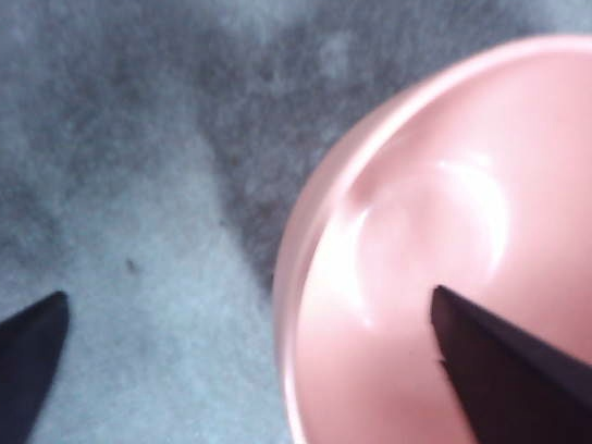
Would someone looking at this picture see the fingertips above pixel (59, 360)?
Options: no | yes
yes
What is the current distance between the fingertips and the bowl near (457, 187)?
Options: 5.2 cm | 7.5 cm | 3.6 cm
7.5 cm
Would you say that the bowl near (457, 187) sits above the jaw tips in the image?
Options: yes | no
yes
